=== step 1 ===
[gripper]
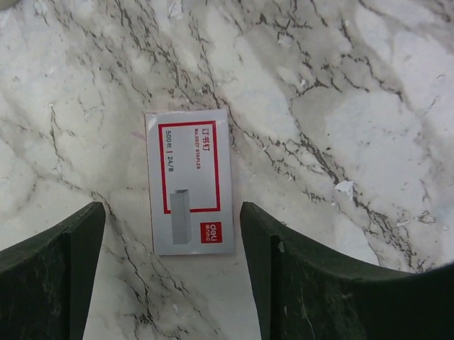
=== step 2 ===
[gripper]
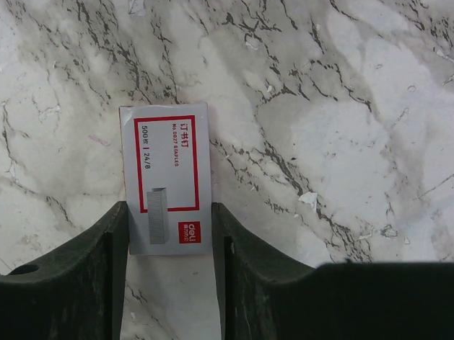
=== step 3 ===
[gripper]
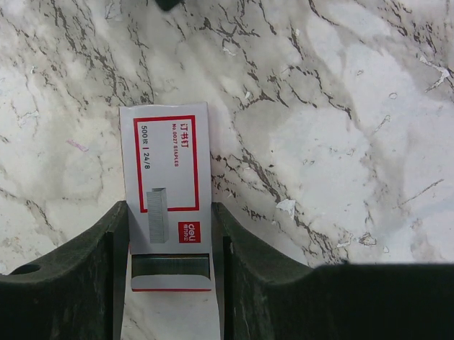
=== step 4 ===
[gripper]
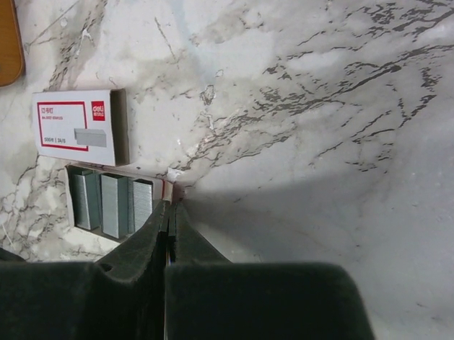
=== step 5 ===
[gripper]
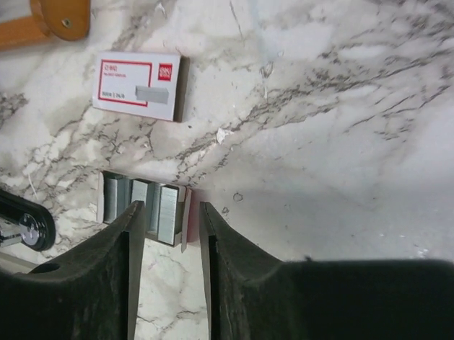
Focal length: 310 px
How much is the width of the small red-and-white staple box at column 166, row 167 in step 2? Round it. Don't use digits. Four centimetres
